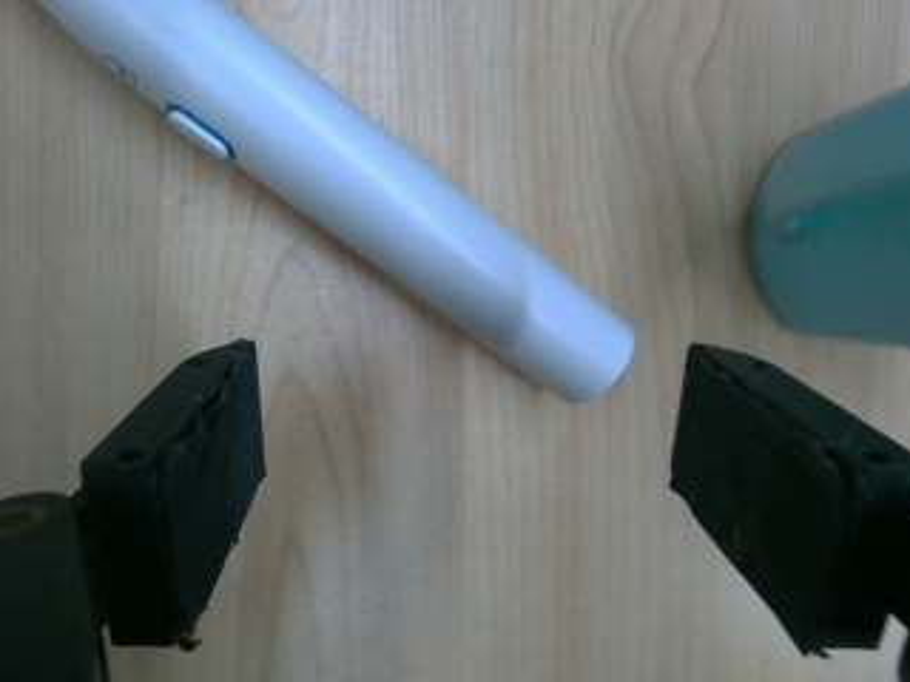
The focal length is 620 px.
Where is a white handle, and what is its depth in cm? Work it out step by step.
Position in the image: (251, 106)
Endpoints: (310, 215), (378, 128)
Size in pixels = sqrt((378 - 310)^2 + (215 - 128)^2) = 110 px
True size: about 2.3 cm
Distance = focal length * true size / size in pixels = 620 * 2.3 / 110 = 13.0 cm
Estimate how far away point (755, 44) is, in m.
0.187
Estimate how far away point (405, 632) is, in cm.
15.5
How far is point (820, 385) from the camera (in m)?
0.201
